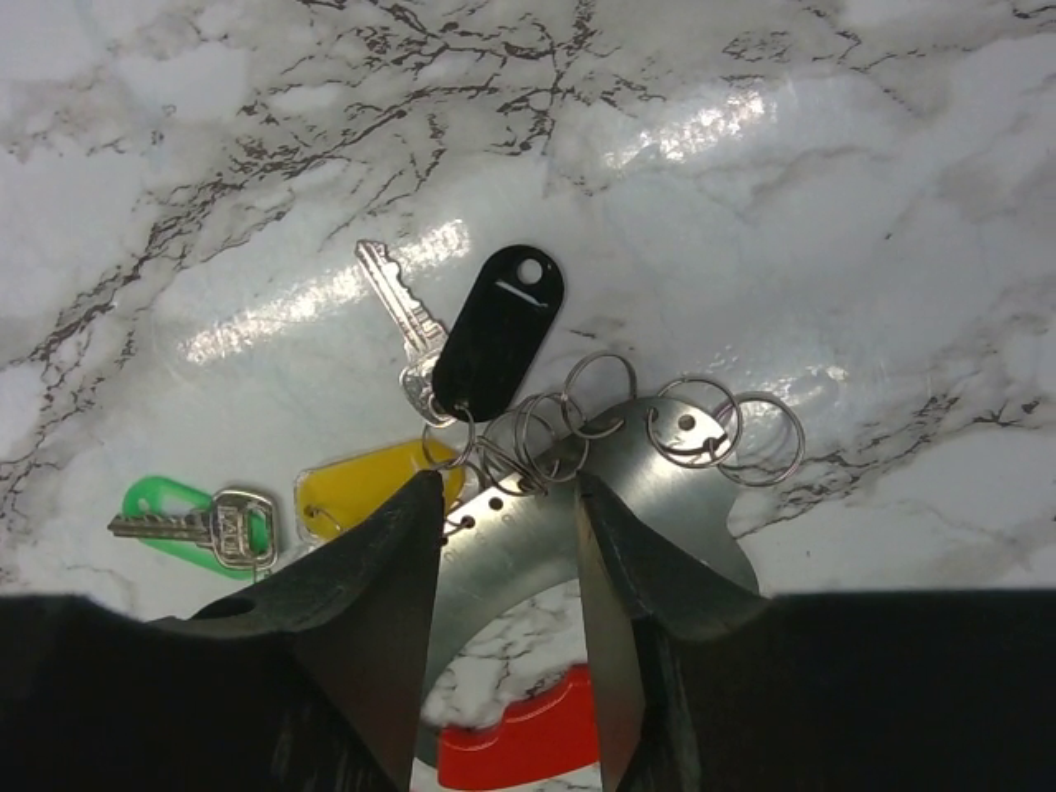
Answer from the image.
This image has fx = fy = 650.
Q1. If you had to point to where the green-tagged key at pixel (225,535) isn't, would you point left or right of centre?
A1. right

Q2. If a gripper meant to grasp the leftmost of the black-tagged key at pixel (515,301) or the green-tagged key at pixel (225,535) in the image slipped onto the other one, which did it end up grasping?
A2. the black-tagged key

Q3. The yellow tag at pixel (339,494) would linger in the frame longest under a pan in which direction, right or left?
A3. left

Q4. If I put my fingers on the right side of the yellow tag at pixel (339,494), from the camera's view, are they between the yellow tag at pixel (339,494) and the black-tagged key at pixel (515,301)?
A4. yes

